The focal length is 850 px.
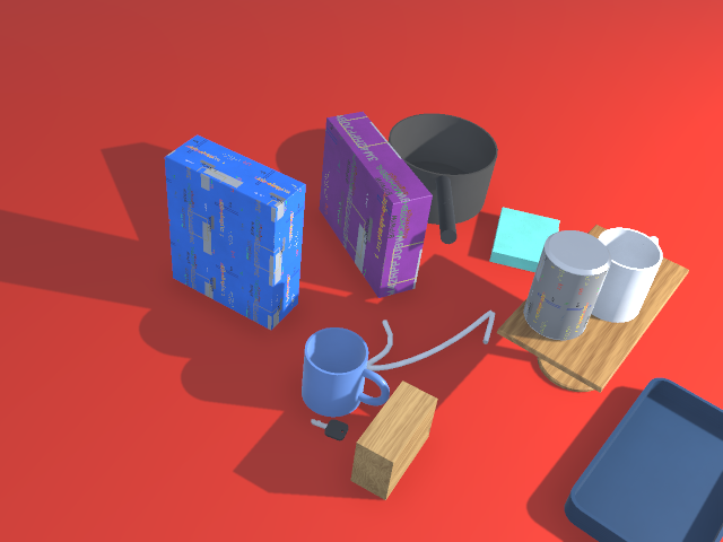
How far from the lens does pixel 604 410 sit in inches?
42.42

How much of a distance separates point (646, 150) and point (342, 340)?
789mm

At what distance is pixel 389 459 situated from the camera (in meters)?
0.91

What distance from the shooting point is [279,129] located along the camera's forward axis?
1.47 metres

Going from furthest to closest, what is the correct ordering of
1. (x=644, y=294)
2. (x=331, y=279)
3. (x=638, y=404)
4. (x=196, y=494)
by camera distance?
(x=331, y=279) > (x=638, y=404) > (x=644, y=294) > (x=196, y=494)

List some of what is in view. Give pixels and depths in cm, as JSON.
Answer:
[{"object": "box", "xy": [373, 203], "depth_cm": 112.9}, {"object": "mug", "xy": [626, 281], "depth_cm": 97.1}, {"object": "key", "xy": [332, 428], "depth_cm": 101.2}, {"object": "block", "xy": [393, 439], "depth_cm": 92.4}]

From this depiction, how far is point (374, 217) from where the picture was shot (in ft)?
3.73

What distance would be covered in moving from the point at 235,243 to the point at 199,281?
0.12 meters

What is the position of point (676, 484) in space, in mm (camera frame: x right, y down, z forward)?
(368, 251, 1000)

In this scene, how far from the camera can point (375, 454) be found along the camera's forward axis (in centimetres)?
91.1

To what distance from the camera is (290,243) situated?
41.79 inches

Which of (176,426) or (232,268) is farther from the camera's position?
(232,268)

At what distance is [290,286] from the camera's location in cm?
111.7

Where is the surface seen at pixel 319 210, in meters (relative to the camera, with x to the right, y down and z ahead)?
(-0.065, -0.093, 1.319)

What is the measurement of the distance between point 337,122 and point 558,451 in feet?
1.75

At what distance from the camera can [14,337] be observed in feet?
3.52

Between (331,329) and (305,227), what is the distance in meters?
0.29

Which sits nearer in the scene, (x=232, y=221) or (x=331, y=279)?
(x=232, y=221)
